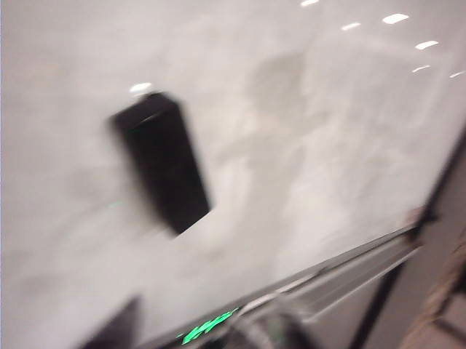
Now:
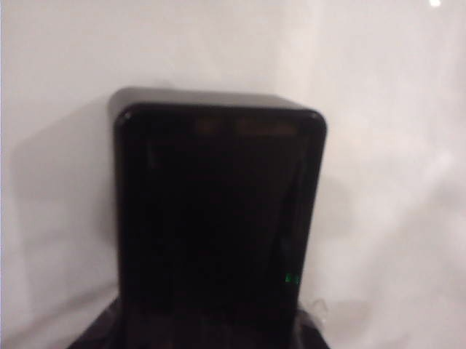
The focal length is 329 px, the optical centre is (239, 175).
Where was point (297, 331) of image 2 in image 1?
on the gripper
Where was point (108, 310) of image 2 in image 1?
on the gripper
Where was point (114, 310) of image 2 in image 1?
on the gripper
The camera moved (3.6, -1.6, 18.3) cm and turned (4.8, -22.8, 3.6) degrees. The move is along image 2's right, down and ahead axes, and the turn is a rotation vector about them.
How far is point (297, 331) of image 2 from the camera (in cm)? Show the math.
Match in image 1: it moves with the camera, so can't triangulate
Depth ~ 8.6 cm
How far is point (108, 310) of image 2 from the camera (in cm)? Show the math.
Match in image 1: it moves with the camera, so can't triangulate
Depth ~ 8.6 cm
